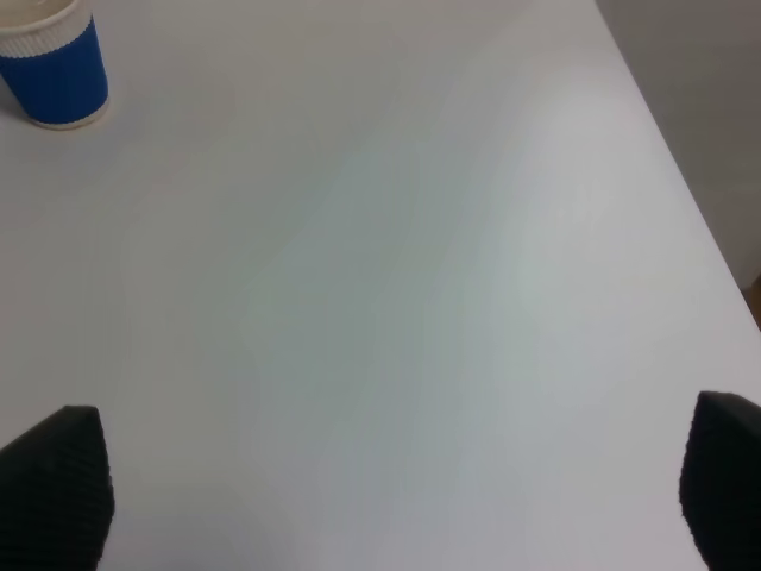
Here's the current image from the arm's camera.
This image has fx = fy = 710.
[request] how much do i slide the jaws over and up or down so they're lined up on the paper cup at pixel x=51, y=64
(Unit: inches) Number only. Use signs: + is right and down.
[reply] [-8.3, -1.2]
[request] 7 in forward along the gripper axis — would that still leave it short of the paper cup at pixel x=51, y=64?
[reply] yes
